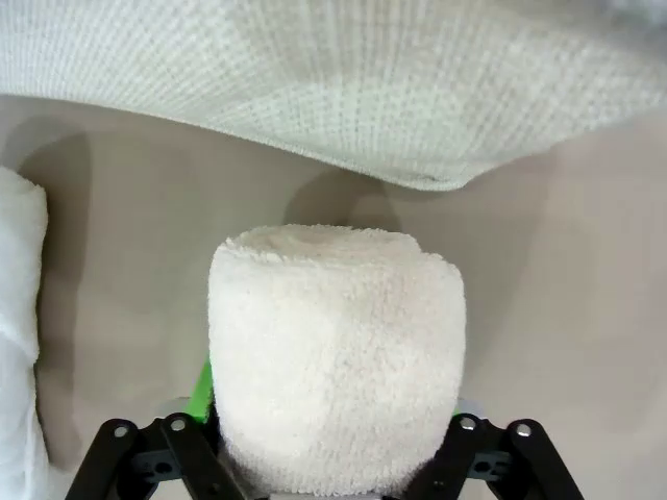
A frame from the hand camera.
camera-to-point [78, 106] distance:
14.1 cm
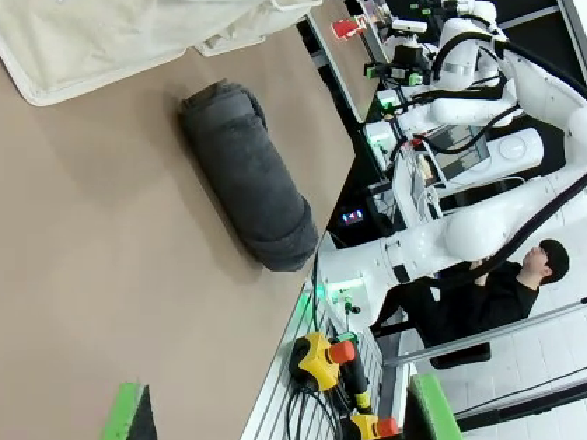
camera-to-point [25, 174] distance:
30.5 cm
